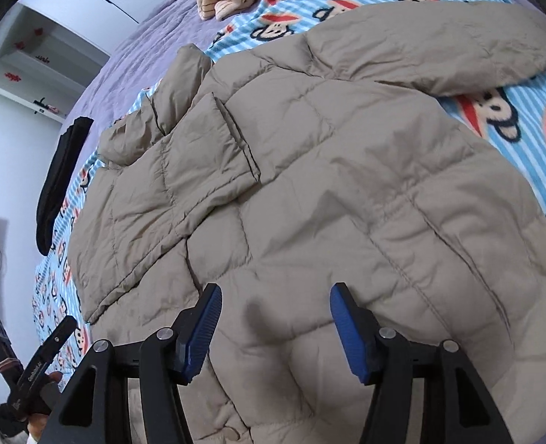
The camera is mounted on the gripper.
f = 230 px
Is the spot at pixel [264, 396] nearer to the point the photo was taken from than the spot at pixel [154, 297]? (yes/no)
yes

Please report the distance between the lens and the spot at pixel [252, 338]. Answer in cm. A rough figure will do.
13 centimetres

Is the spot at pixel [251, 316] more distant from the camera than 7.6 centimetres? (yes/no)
yes

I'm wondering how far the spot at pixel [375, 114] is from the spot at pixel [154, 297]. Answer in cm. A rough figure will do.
25 centimetres

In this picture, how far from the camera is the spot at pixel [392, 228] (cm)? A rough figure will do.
13 centimetres

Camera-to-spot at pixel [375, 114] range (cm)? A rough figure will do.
14 centimetres

